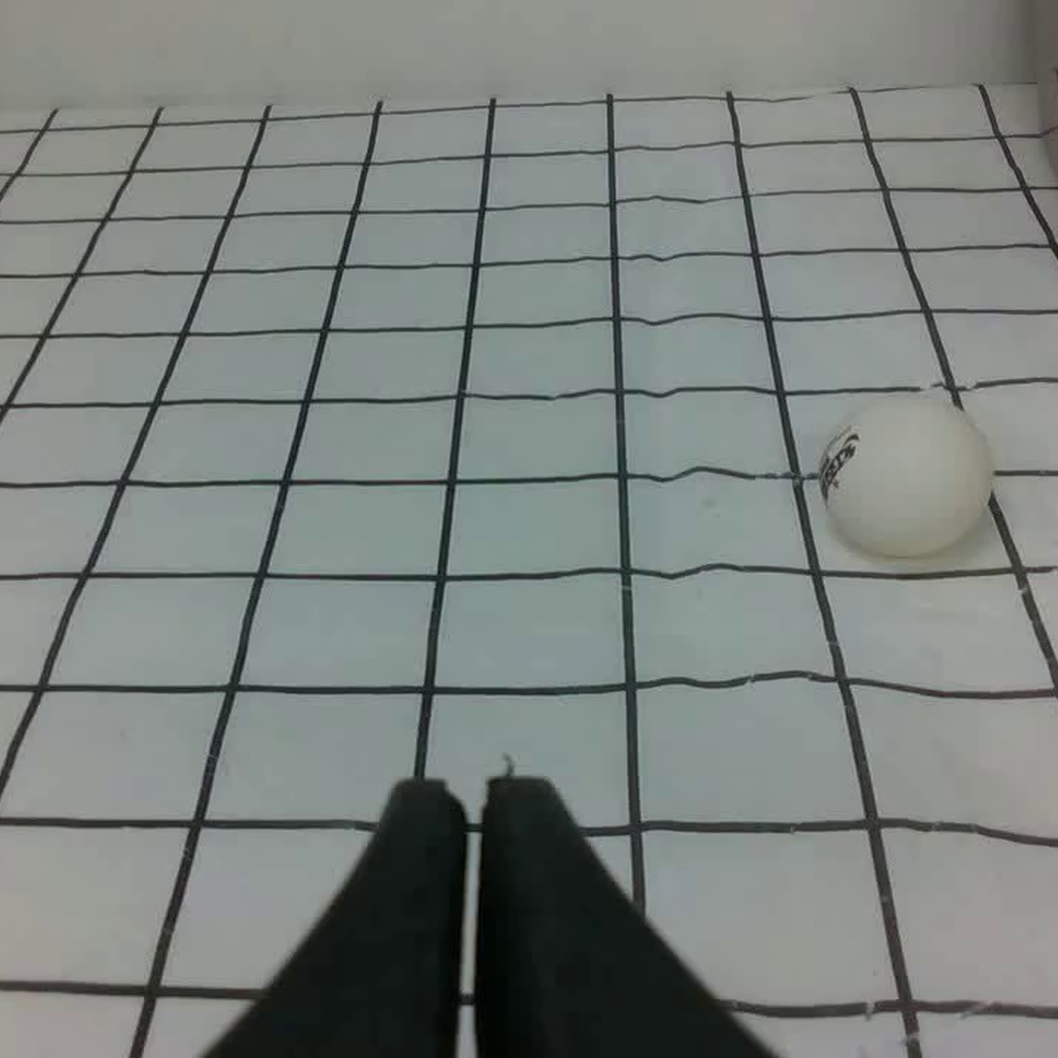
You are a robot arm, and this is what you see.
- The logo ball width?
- 4.0 centimetres.
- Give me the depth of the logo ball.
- 31.5 centimetres.
